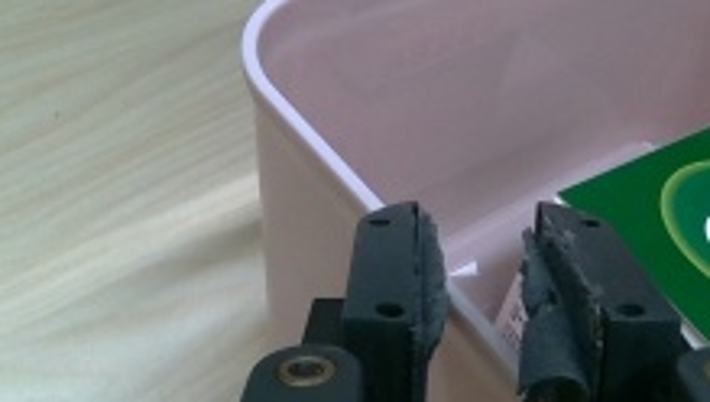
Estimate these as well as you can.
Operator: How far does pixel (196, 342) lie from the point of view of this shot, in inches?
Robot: 9 inches
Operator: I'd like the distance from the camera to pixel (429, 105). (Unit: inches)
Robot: 8 inches
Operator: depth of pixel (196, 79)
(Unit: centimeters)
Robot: 32 centimeters
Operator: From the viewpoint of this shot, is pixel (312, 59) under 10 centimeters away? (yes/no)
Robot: No
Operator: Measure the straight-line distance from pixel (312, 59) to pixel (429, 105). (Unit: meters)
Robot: 0.05 meters
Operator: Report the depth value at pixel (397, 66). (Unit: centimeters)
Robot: 18 centimeters
